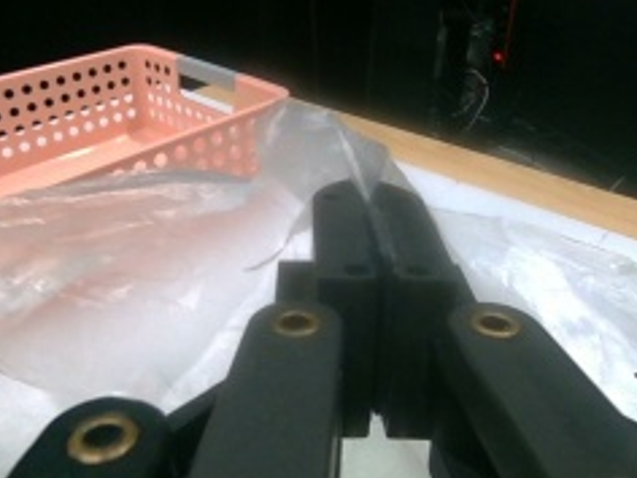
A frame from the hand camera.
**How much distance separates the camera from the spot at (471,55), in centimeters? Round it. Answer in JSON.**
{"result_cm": 189}

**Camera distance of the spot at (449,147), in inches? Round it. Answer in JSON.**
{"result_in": 23}

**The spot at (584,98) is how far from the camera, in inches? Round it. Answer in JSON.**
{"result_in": 68}

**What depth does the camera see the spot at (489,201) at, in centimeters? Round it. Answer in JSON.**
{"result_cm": 45}

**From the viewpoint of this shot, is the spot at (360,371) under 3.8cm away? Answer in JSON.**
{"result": false}

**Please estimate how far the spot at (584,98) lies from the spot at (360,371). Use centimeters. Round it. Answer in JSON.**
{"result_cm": 188}

